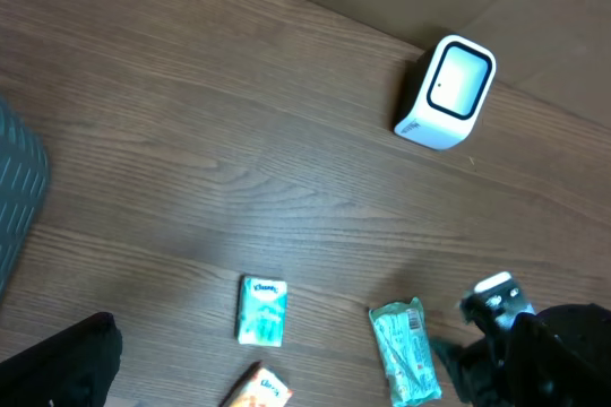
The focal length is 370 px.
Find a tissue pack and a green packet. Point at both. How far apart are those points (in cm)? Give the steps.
Tissue pack: pixel (263, 310), depth ≈ 41.7 cm
Green packet: pixel (406, 353), depth ≈ 45.4 cm
Difference in the image plane ≈ 18.6 cm
Depth difference = 45.4 - 41.7 = 3.7 cm
Straight-line distance = √(difference in the image plane² + depth difference²) = √(18.6² + 3.7²) = 19.0 cm
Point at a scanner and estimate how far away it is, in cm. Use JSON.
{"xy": [448, 93], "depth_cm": 46.2}
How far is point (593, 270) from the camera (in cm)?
58.7
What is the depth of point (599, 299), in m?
0.584
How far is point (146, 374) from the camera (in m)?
0.407
